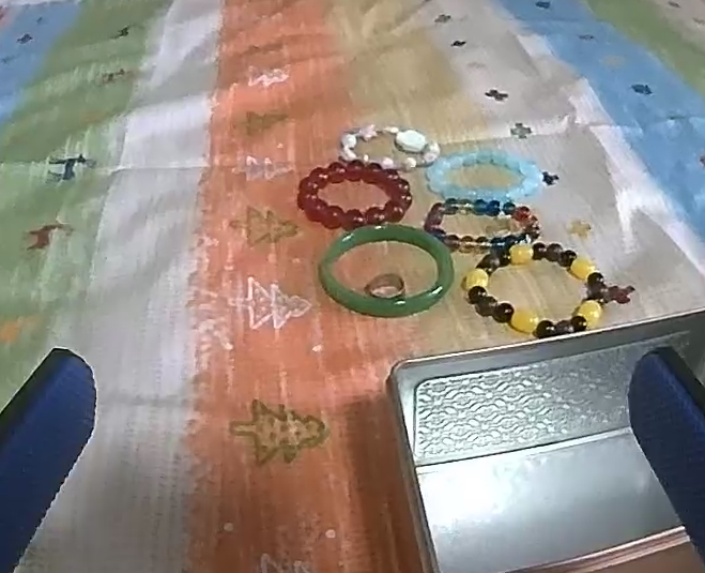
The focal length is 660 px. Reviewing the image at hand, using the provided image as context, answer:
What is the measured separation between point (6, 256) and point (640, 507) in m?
0.371

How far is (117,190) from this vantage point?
16.55 inches

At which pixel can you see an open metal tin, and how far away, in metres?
(550, 480), 0.263 metres

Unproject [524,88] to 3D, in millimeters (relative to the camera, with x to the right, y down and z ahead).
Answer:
(146, -164, 522)

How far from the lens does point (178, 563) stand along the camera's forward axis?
0.231 metres

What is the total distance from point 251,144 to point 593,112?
0.270 m

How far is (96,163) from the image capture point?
17.57 inches

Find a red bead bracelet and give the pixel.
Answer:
[354,193]

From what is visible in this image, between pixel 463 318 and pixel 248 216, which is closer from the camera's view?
pixel 463 318

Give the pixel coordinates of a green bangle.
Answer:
[386, 273]

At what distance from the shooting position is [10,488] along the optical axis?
8.1 cm

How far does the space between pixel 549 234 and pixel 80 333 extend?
0.277 metres

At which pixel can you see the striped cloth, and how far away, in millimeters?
(10,282), 352 millimeters

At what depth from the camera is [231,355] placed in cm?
31.8

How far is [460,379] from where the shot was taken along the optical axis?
23.9 centimetres

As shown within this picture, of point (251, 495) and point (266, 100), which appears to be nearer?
point (251, 495)

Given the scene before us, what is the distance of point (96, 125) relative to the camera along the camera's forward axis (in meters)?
0.485

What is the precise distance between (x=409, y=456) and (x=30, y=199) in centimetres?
33.3

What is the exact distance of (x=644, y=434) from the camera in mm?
106

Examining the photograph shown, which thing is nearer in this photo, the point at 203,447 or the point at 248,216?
the point at 203,447

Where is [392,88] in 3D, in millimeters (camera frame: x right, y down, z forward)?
(33, -162, 524)

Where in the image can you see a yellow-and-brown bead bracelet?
(547, 287)
